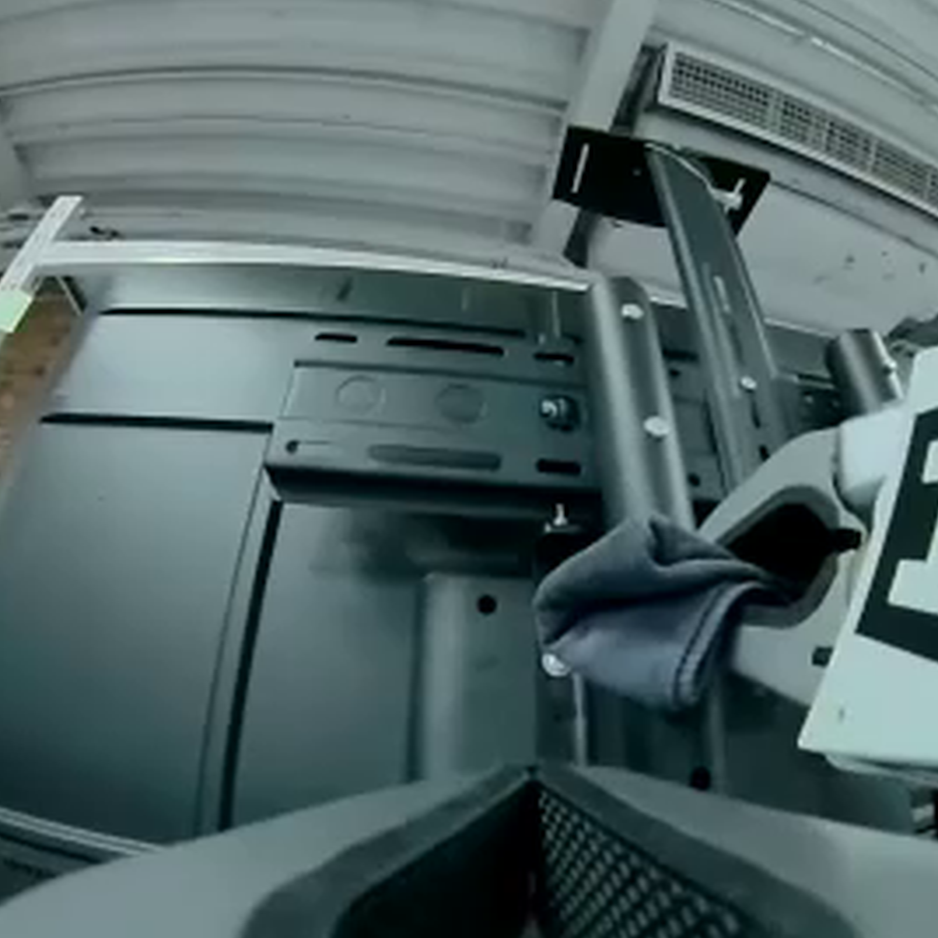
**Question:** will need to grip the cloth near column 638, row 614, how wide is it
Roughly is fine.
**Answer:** Best guess: 0.06 m.

